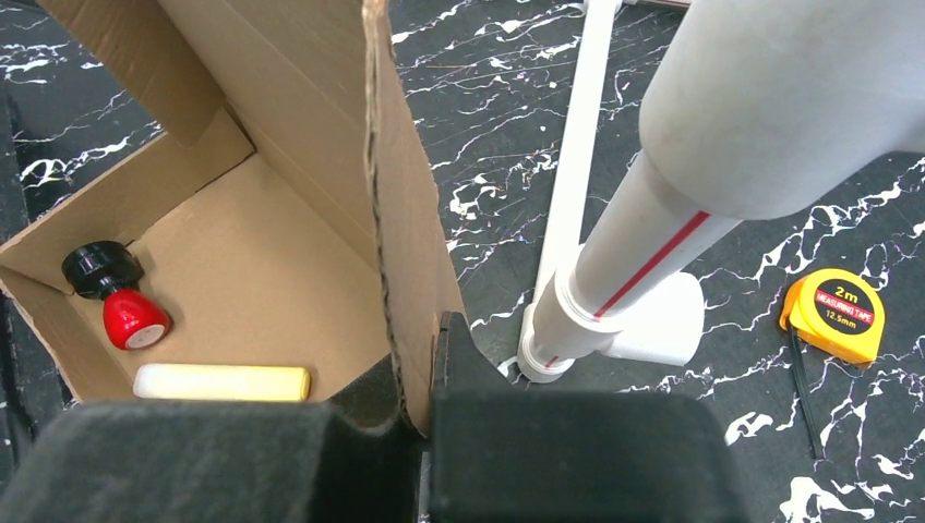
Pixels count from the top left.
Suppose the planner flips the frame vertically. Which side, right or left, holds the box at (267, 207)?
Left
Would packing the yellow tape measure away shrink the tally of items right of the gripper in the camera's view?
Yes
